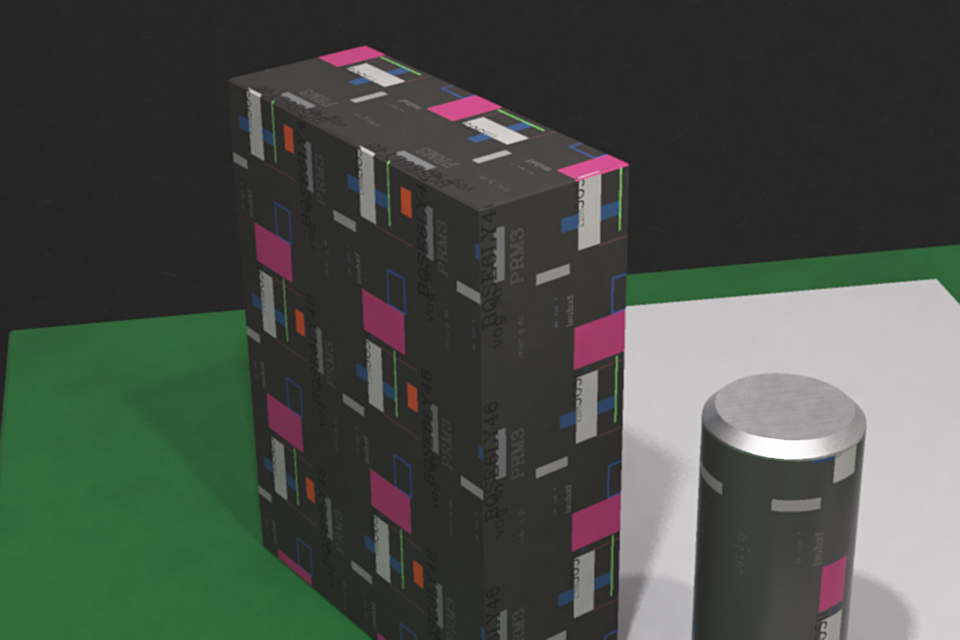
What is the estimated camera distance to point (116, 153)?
3159 mm

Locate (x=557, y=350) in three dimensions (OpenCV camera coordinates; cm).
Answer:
(2.6, 1.0, 62.9)

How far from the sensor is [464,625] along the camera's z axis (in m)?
0.67

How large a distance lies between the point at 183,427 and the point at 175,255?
1944mm

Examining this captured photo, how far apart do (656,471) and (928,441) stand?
0.13 meters

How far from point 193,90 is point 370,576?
2803 millimetres

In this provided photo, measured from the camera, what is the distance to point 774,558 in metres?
0.61

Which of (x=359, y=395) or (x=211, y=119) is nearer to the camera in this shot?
(x=359, y=395)

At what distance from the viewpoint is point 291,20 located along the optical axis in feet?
12.44

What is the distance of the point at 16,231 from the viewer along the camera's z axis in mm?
2877

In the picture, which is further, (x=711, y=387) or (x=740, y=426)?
(x=711, y=387)

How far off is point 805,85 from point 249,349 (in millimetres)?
2787

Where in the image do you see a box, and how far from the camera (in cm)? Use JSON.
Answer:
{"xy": [432, 351], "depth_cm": 63.2}

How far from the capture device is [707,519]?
0.62 m

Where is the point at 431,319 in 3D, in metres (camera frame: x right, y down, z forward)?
(-0.016, 0.000, 0.627)

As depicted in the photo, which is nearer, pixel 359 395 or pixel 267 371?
pixel 359 395

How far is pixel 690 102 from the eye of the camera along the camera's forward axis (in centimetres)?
334.3

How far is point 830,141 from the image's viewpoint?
3.17 metres
